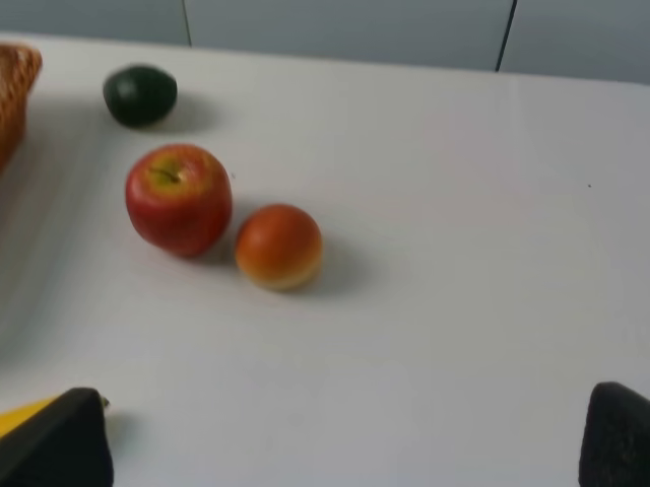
depth of the apple near (180, 198)
Give it in centimeters. Roughly is fine. -> 44
How far away from the viewer does the peach near (279, 247) sit (centimeters)? Roughly is fine. -> 43
Where along the depth axis is point (489, 340), counting from the camera (centimeters)? Roughly is fine. -> 45
Can you tell me which is farther away, point (323, 205) or point (180, 318)? -> point (323, 205)
What depth would a depth sensor at the camera report for point (629, 374) (centimeters)? Roughly is fine. -> 44
